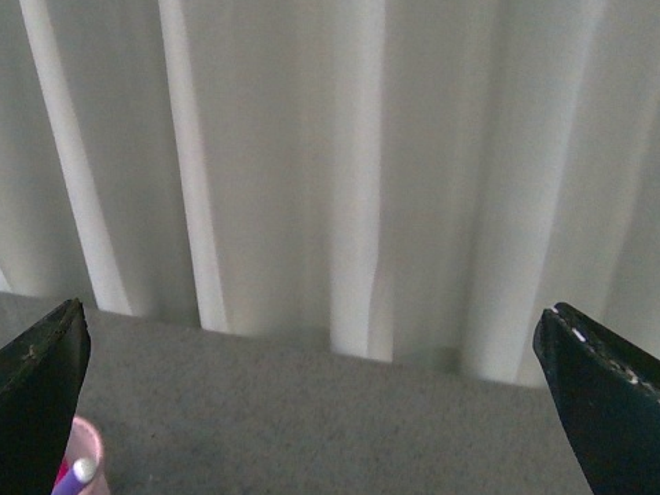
To be level with the cup, the gripper must still advance 6 in.
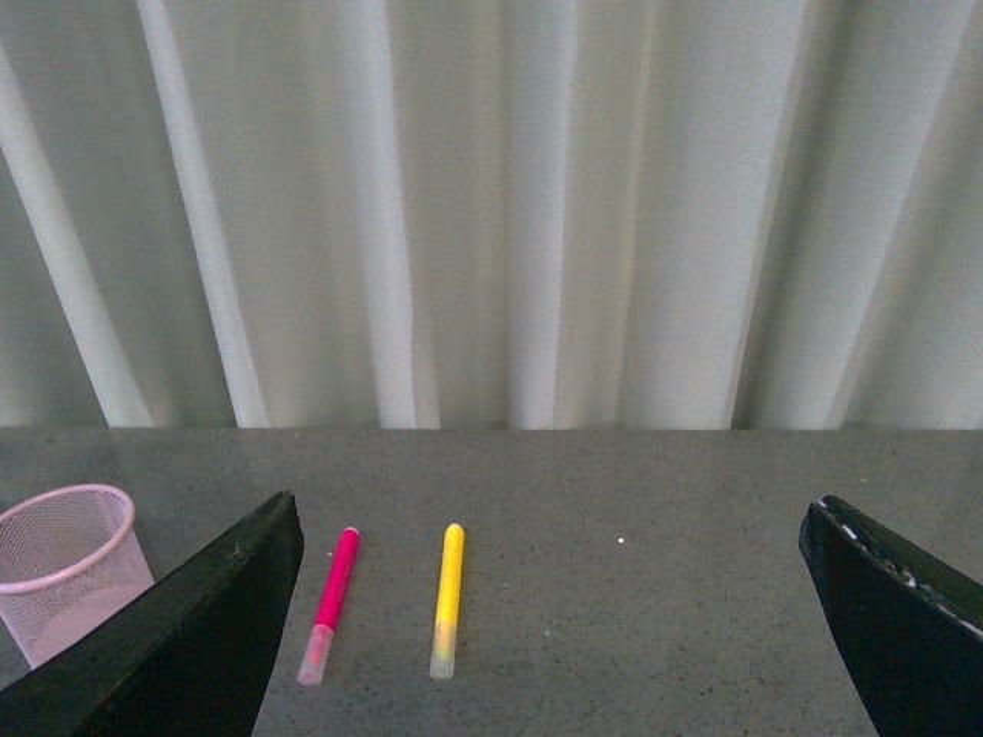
To be level with the pink pen, the gripper must still advance 8 in.
